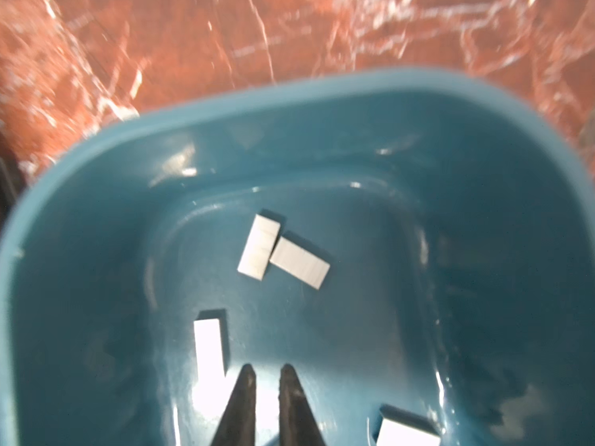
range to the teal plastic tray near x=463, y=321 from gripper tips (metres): 0.090
